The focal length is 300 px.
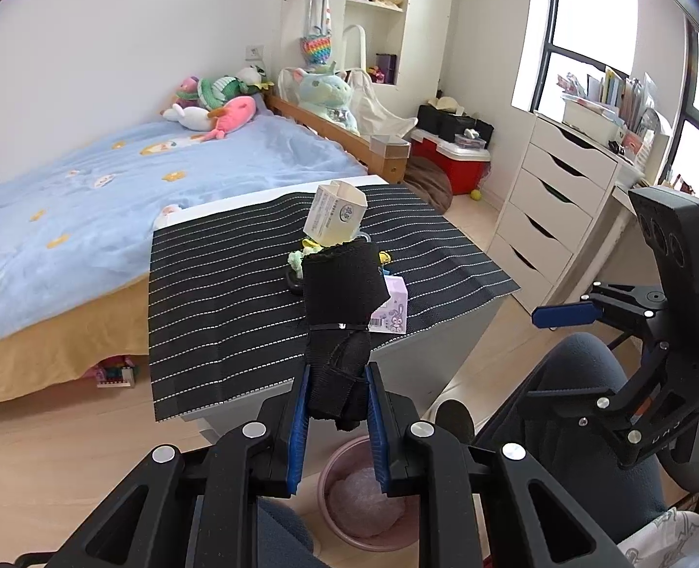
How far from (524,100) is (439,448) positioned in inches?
77.38

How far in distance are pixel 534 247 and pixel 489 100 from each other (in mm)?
1067

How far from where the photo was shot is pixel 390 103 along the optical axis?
148.4 cm

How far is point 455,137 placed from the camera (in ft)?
4.761

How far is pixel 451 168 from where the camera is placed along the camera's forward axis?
149.8cm

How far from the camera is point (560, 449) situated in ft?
0.754

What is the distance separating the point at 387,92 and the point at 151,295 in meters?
1.639

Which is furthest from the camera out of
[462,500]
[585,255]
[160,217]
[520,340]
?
[520,340]

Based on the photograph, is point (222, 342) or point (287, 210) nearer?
point (222, 342)

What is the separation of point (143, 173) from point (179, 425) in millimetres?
743

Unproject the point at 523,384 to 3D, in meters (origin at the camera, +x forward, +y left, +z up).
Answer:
(0.348, -0.243, -0.135)

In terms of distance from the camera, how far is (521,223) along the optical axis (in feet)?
3.168

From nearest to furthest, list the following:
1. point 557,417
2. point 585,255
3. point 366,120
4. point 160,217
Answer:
point 557,417
point 160,217
point 585,255
point 366,120

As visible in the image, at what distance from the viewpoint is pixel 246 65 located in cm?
115.2

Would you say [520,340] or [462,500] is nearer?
[462,500]

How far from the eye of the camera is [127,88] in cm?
91.5

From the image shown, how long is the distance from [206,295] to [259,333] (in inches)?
3.21

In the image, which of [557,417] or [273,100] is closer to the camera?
[557,417]

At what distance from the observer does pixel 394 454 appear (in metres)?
0.070

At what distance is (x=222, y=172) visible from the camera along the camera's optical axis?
69.5cm

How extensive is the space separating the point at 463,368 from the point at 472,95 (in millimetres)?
1611

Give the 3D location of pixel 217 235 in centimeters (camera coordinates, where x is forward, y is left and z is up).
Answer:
(37.4, 17.7, 6.8)

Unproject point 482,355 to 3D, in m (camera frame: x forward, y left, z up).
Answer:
(0.871, -0.428, -0.224)
